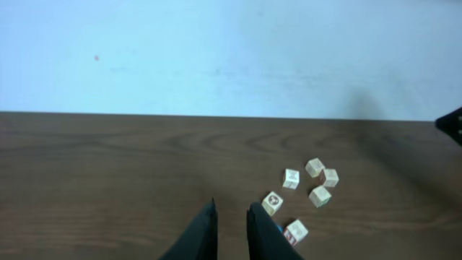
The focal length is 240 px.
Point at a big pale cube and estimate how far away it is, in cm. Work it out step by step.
Pixel: (291, 174)
Edges: (290, 188), (292, 170)
Span in the image = sqrt((292 - 290)^2 + (188 - 170)^2) = 18 px
Real span: about 4.0 cm
Distance from the camera = focal length * real span / span in the image = 240 * 4.0 / 18 = 53.3 cm
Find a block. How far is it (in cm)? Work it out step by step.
Pixel: (320, 195)
Edges: (312, 202), (326, 190)
Span in the image = sqrt((326 - 312)^2 + (202 - 190)^2) = 18 px
Real span: about 4.0 cm
Distance from the camera = focal length * real span / span in the image = 240 * 4.0 / 18 = 53.3 cm
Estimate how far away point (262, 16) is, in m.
0.493
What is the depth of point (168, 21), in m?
0.483
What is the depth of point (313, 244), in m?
0.448
